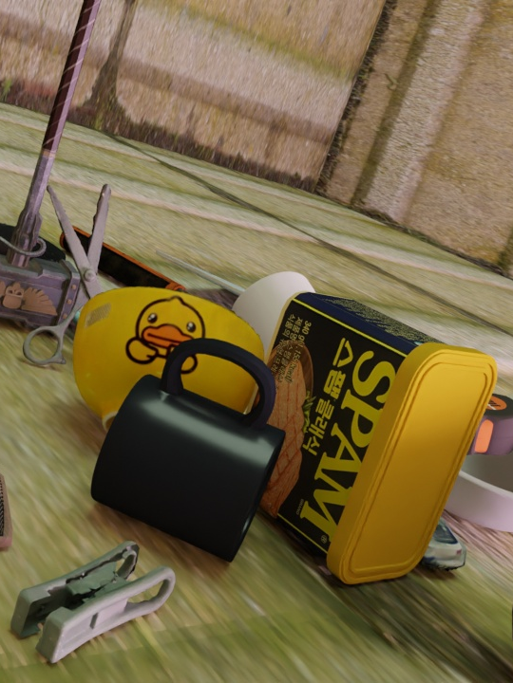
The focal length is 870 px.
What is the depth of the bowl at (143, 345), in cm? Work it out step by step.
Opposite edges: (73, 355), (265, 355)
Real size ≈ 11.6 cm
Apparent size = 265 − 73 = 192 px
Distance from the camera = focal length × real size / apparent size = 870 × 11.6 / 192 = 52.6 cm
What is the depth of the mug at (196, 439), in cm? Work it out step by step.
Opposite edges: (238, 346), (155, 527)
Real size ≈ 10.1 cm
Apparent size = √((238 − 155)² + (527 − 346)²) = 199 px
Distance from the camera = focal length × real size / apparent size = 870 × 10.1 / 199 = 44.2 cm
